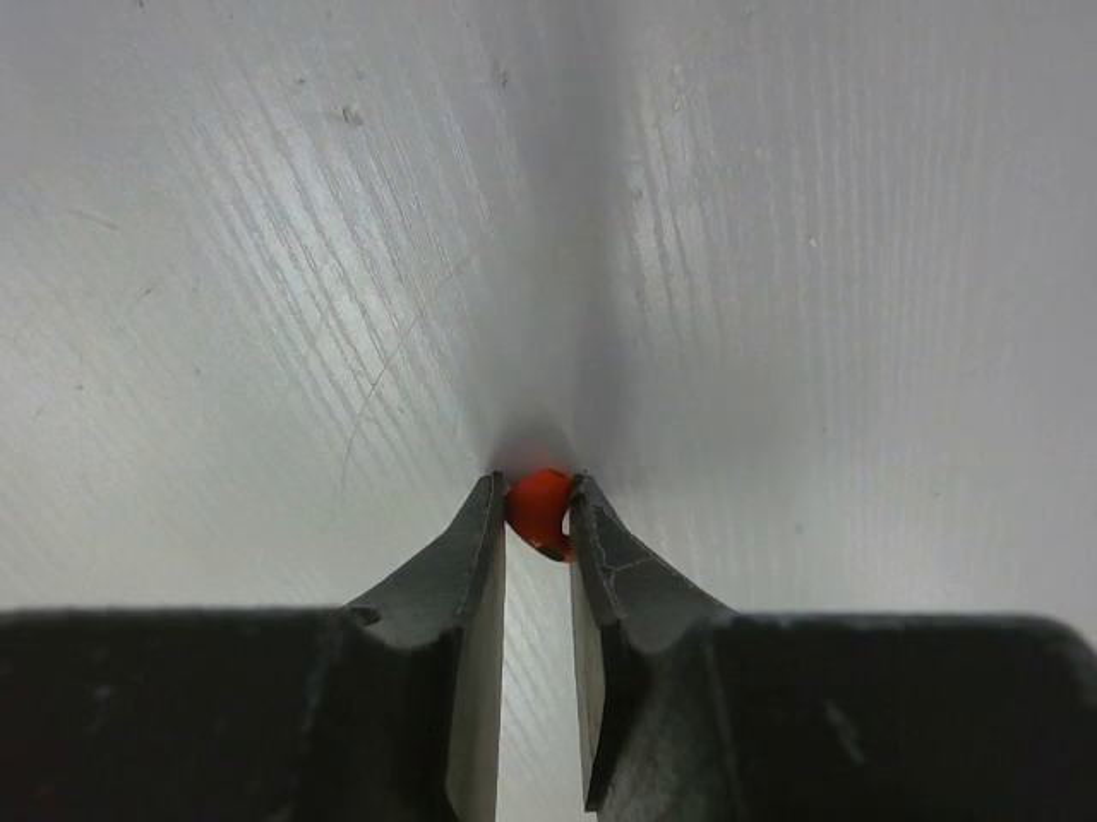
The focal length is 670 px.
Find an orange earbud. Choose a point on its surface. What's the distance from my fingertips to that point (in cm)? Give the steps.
Where the fingertips would meet: pixel (540, 488), depth ≈ 14.9 cm
Orange earbud: pixel (539, 497), depth ≈ 14.3 cm
Forward = object depth − fingertip depth = 14.3 − 14.9 = -0.6 cm
Right of the fingertips ≈ 0.0 cm
Down from the fingertips ≈ 0.1 cm
Distance = √(forward² + right² + down²) = √((-0.6)² + 0.0² + 0.1²) = 0.6 cm
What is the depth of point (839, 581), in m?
0.172
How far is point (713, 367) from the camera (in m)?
0.137
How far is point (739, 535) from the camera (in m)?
0.161
